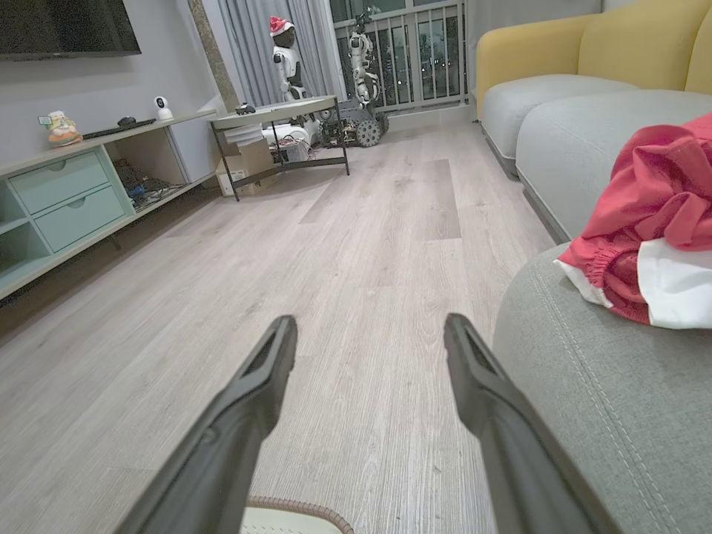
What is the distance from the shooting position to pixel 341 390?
79.7cm

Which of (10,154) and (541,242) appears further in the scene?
(10,154)

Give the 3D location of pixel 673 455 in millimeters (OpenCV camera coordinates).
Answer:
(200, 119, 222)

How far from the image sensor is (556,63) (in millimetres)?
2420

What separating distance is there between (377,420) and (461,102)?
143.32 inches

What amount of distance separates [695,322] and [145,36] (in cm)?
302.4

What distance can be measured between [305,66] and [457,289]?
3186 mm

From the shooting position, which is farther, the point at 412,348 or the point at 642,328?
the point at 412,348

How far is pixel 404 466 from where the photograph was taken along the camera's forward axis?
0.622 m

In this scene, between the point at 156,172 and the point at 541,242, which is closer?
the point at 541,242

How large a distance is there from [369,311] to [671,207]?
799 mm

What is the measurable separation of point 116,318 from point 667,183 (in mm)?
1477

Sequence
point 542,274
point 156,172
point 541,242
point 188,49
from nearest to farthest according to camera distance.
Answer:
point 542,274
point 541,242
point 156,172
point 188,49

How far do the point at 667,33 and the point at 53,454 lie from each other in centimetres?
239.7

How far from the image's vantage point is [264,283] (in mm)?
1299

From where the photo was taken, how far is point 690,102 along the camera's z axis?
984 millimetres

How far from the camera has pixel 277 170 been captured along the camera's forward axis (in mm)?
2501

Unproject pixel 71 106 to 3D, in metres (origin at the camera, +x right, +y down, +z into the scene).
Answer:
(-1.429, -0.808, 1.865)

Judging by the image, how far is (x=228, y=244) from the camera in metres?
1.704

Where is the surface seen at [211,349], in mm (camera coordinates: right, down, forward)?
(-391, 225, 1015)

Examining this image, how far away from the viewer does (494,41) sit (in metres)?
2.503

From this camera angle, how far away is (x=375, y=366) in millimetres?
840

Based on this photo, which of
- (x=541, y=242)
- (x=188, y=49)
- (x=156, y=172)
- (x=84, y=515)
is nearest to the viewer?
(x=84, y=515)
